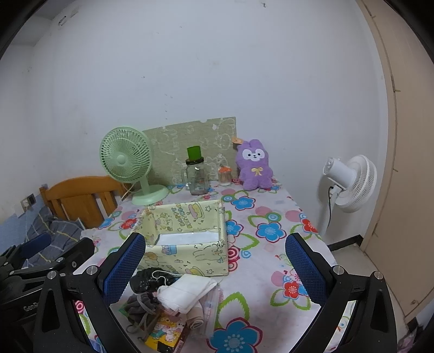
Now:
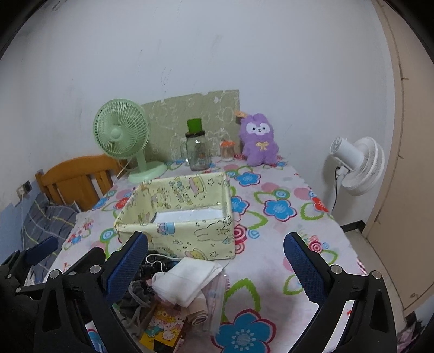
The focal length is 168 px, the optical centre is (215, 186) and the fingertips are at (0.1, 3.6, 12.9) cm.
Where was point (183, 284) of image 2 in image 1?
[183, 295]
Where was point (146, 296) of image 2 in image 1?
[152, 304]
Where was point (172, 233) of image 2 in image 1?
[175, 254]
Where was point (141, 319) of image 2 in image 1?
[147, 324]
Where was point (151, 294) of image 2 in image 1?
[156, 303]
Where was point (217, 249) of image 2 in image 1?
[213, 267]
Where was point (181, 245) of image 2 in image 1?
[182, 263]
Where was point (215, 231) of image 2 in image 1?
[210, 252]
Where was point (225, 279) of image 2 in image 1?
[218, 292]
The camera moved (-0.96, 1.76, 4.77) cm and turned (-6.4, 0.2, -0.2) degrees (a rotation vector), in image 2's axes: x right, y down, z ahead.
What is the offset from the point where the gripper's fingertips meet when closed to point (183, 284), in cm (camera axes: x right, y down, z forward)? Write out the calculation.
Match in image 1: (183, 295)
Lens distortion: too large to triangulate
Estimated depth ≈ 18.7 cm
Right of the camera ≈ -4.1 cm
Down from the camera ≈ 12.8 cm
From the fingertips = (right, down, depth) − fingertips = (-4.1, 12.8, 18.7) − (0.1, 3.6, 12.9) = (-4.2, 9.2, 5.8) cm
Would closing now pinch that exact spot? no
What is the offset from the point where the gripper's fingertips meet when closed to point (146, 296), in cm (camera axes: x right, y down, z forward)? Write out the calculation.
Match in image 1: (152, 304)
Lens distortion: too large to triangulate
Estimated depth ≈ 16.8 cm
Right of the camera ≈ -8.9 cm
Down from the camera ≈ 14.2 cm
From the fingertips = (right, down, depth) − fingertips = (-8.9, 14.2, 16.8) − (0.1, 3.6, 12.9) = (-9.0, 10.6, 3.9) cm
Would closing now pinch that exact spot? no
